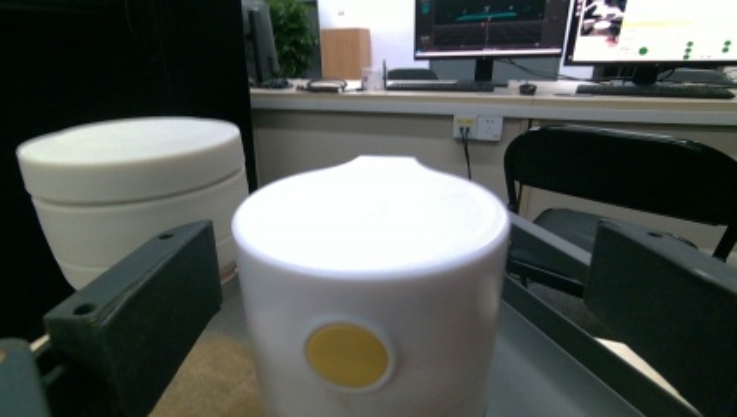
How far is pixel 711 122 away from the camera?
116.5 centimetres

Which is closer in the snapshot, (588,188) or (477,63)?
(588,188)

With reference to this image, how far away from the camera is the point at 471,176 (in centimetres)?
148.3

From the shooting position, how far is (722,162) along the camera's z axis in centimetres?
65.2

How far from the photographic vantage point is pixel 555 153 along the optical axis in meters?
0.872

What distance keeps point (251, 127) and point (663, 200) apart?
123.3cm

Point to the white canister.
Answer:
(369, 285)

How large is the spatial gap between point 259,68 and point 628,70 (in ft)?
5.658

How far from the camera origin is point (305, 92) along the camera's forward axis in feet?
5.245

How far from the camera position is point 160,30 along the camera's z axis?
132.4cm

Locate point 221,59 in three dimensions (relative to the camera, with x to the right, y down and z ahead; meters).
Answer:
(-0.509, -0.527, 1.319)

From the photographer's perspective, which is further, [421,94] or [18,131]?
[421,94]

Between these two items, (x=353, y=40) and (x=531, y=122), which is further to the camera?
(x=353, y=40)

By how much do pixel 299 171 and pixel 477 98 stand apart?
2.735ft

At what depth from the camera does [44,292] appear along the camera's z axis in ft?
3.830

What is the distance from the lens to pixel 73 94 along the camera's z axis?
3.954ft

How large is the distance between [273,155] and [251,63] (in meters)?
0.602

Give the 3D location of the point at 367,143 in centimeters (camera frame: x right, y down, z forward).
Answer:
(0.4, -27.9, 158.8)
